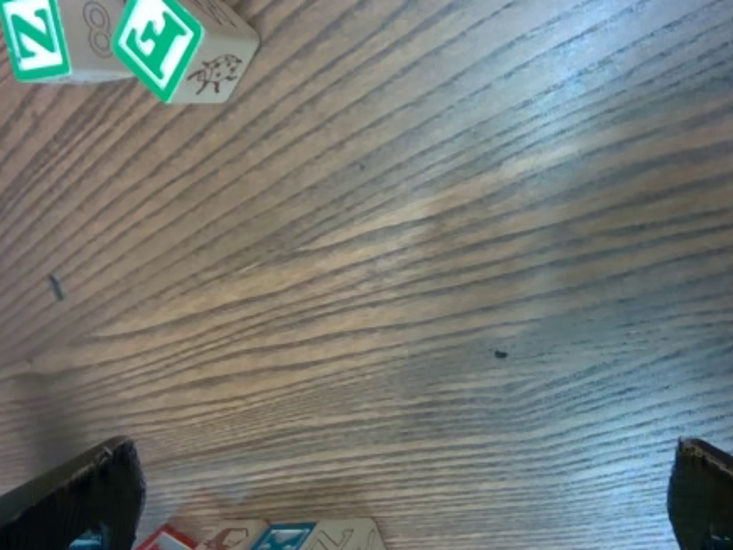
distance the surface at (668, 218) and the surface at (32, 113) 10.4 inches.
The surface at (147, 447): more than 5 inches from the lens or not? Yes.
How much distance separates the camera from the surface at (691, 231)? 6.0 inches.
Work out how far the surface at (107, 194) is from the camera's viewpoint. 9.8 inches.
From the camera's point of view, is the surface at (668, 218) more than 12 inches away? No.
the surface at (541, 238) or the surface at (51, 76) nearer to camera The surface at (541, 238).
